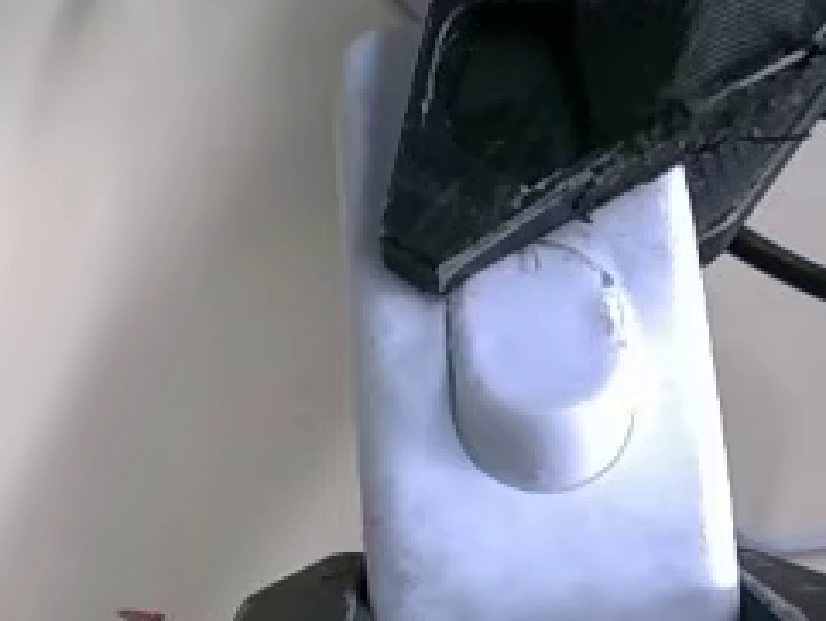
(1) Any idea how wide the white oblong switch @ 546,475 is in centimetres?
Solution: 1.3 centimetres
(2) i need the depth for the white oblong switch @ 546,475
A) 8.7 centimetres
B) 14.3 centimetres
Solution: A
